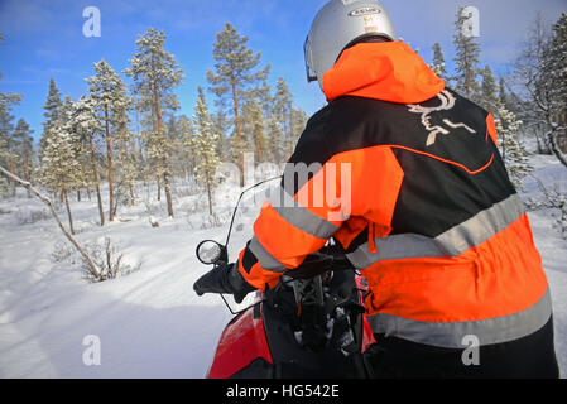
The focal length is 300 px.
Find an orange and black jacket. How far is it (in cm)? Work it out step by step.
Position in the image: (408, 206)
Edge pixels: (325, 75), (514, 337)
Span in the image = sqrt((514 - 325)^2 + (337 - 75)^2) = 323 px
Actual span: about 85.8 cm
Distance = focal length * actual span / span in the image = 300 * 85.8 / 323 = 79.7 cm
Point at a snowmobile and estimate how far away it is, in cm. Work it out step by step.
Position in the image: (294, 321)
Edge pixels: (226, 326), (363, 316)
Span in the image = sqrt((363 - 226)^2 + (326 - 316)^2) = 137 px
Actual span: about 49.0 cm
Distance = focal length * actual span / span in the image = 300 * 49.0 / 137 = 107.3 cm
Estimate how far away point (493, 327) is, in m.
0.748
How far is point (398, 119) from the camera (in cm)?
78.8
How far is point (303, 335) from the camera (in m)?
1.061
